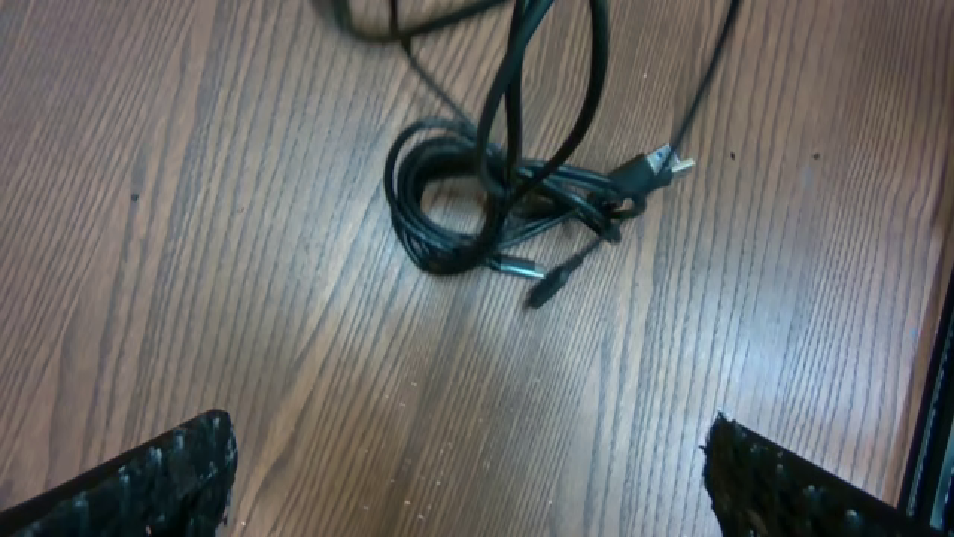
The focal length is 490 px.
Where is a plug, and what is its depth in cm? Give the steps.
Pixel: (647, 173)
Edges: (644, 154), (661, 187)
Apparent span = √((661 − 644)² + (187 − 154)²) = 37 px
Actual span ≈ 2.2 cm
Distance = focal length × actual span ÷ apparent span = 490 × 2.2 ÷ 37 = 29.1 cm
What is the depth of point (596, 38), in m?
0.295
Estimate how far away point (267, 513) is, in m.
0.261
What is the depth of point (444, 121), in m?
0.283
